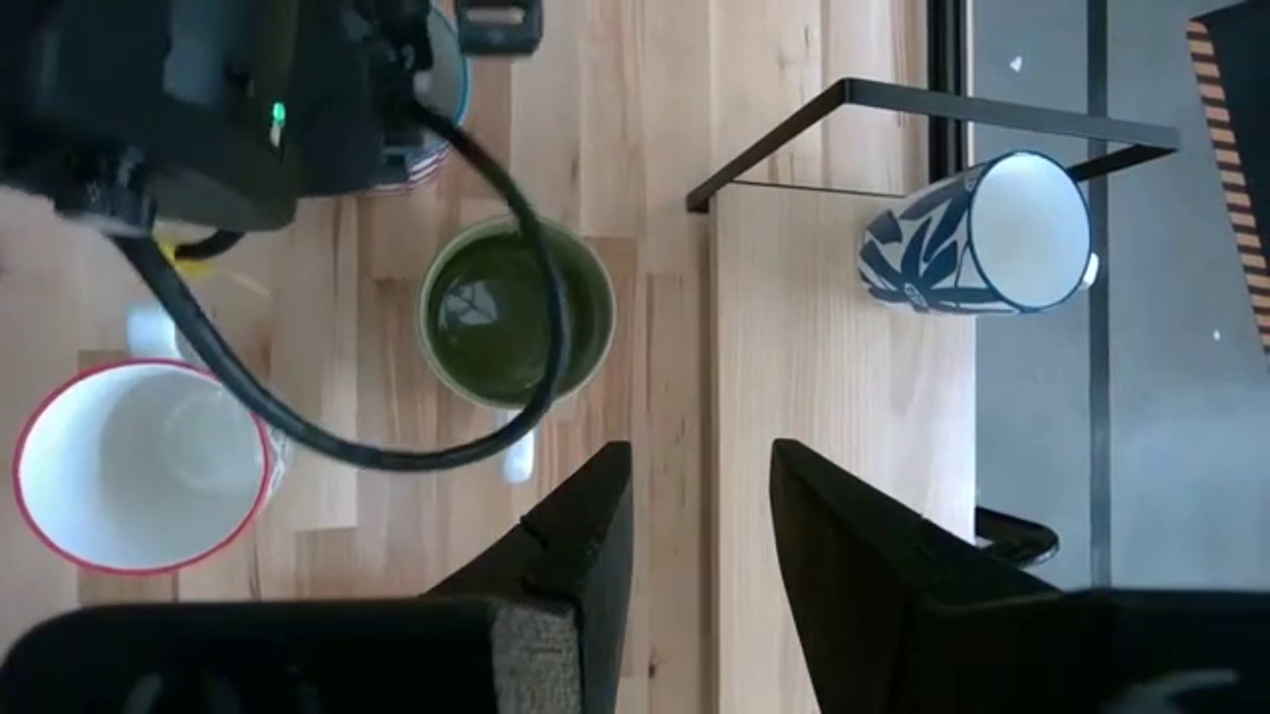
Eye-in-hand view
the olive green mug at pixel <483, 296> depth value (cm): 38.6
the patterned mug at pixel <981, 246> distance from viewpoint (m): 0.317
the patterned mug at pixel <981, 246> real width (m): 0.077
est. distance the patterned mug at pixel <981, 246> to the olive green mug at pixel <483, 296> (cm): 27.3
